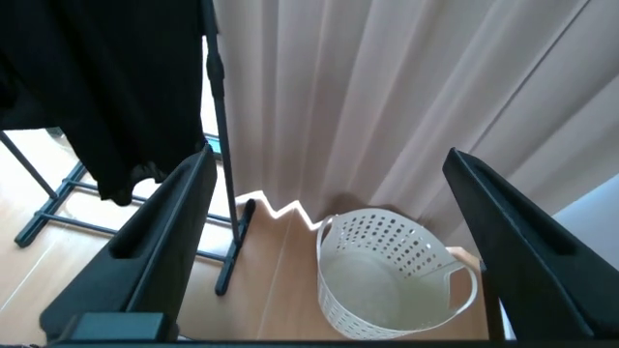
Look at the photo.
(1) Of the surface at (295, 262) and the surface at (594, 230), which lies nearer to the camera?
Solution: Closer: the surface at (594, 230)
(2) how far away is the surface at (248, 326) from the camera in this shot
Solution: That's 105 cm.
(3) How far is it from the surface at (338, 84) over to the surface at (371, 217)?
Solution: About 52 cm, straight-line.
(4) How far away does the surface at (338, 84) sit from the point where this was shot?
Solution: Roughly 82 cm from the viewpoint.
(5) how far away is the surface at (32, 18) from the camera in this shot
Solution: That's 54 cm.
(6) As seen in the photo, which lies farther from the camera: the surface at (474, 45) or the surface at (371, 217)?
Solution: The surface at (371, 217) is deeper.
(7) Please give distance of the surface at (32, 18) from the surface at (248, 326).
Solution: About 98 cm apart.
